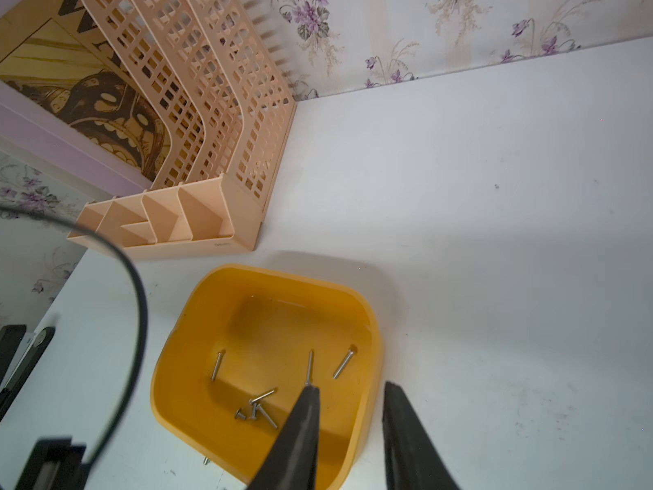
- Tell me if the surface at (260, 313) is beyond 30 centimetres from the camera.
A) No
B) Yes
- B
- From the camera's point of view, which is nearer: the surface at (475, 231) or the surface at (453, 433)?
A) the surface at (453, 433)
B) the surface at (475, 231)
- A
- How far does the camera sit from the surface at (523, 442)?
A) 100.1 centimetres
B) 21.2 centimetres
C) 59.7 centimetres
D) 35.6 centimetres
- B
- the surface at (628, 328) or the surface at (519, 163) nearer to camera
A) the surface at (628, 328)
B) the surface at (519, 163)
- A
